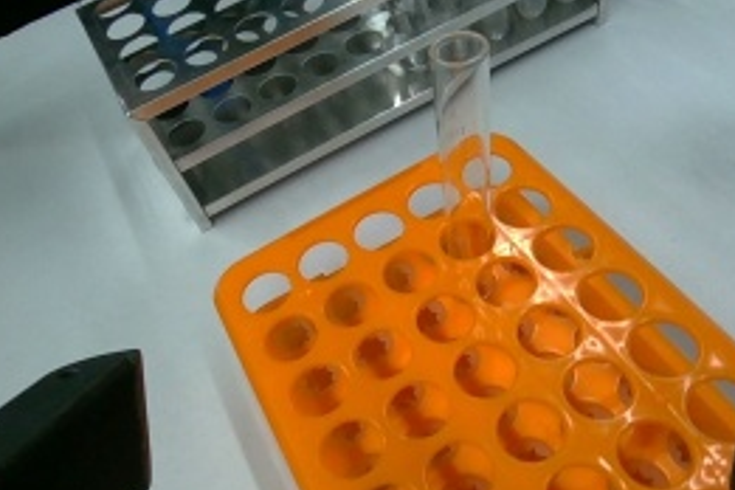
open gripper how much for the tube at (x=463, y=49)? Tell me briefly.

Best guess: 14 millimetres.

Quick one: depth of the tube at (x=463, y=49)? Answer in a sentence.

I'd estimate 156 millimetres.

